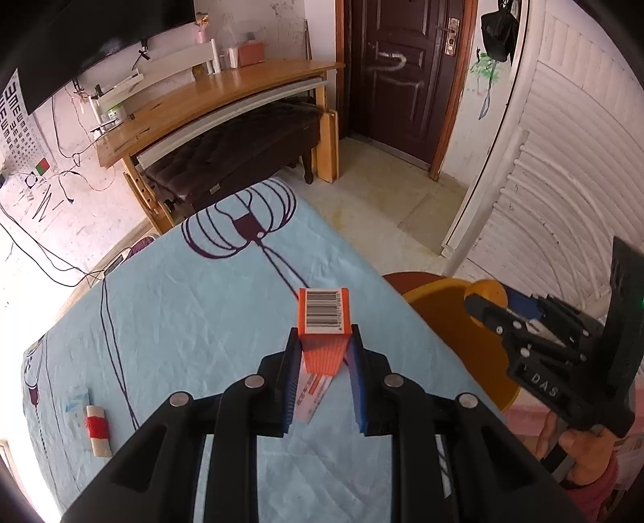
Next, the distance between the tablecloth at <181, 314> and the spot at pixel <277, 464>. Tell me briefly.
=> Looks like 6.3in.
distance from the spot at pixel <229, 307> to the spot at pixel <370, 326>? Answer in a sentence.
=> My estimate is 5.0in.
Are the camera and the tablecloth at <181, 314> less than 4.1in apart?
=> no
